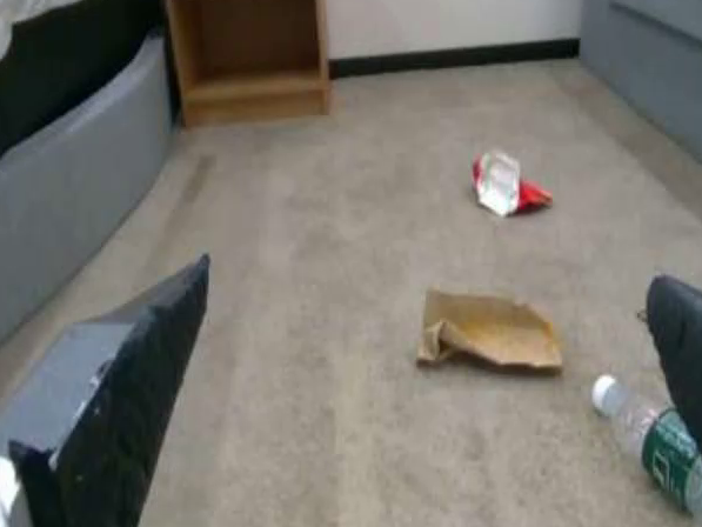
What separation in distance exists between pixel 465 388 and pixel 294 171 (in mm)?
715

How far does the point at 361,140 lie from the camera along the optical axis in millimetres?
1432

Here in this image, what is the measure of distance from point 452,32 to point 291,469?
147.3 centimetres

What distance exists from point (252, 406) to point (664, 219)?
2.495ft

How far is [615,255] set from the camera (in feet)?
3.03

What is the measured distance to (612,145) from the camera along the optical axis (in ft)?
4.22

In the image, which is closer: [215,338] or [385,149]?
[215,338]

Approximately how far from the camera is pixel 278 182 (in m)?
1.28

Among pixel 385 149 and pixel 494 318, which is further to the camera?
pixel 385 149

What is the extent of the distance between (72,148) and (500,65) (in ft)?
4.34

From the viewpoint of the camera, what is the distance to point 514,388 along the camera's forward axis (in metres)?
0.71

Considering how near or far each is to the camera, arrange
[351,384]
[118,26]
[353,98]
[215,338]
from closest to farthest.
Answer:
[351,384] < [215,338] < [118,26] < [353,98]

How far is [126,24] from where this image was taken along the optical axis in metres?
1.39

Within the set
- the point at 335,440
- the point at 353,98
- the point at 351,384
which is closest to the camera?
the point at 335,440

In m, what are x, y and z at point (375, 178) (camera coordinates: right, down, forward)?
(0.058, -0.137, 1.246)

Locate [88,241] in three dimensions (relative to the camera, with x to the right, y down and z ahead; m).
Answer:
(-0.471, -0.029, 1.071)

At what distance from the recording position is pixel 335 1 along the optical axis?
1.83m

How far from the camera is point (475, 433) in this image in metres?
0.66

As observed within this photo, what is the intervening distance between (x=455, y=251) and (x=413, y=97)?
768mm

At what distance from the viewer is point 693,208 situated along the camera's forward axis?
1.02m

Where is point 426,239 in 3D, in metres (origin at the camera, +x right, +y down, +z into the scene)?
(0.138, -0.032, 1.024)

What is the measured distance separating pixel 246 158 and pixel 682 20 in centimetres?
99.2

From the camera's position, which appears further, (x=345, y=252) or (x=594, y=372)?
(x=345, y=252)
